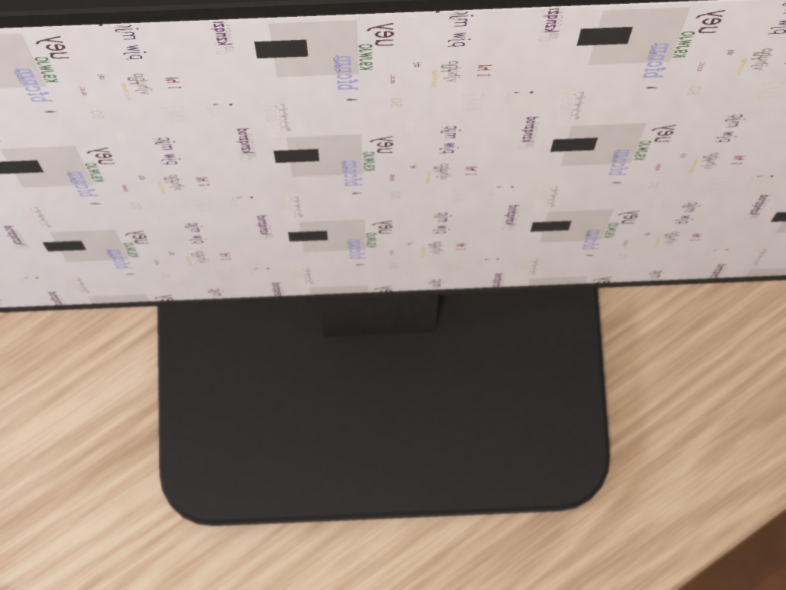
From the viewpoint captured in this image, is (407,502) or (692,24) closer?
(692,24)

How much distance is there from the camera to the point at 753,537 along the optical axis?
5.828 ft

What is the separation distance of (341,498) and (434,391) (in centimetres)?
7.0

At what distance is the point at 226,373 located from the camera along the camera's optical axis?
0.93 meters

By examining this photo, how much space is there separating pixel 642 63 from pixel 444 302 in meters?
0.38

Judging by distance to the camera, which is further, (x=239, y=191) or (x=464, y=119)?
(x=239, y=191)

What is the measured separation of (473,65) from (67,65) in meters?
0.12

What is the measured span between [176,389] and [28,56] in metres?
0.40

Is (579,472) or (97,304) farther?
(579,472)

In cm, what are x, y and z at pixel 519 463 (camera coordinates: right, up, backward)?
(6.1, -8.2, -91.8)

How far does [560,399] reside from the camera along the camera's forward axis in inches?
36.46

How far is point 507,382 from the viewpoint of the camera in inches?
36.54

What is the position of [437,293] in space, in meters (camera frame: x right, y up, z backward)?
(0.020, 0.001, -0.826)

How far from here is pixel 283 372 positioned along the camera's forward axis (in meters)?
0.93

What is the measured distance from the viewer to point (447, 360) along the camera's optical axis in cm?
93.1

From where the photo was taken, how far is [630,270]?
80.1 cm

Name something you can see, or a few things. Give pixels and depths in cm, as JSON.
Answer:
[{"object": "monitor", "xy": [382, 221], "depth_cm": 71.8}]

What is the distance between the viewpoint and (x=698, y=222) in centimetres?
73.7
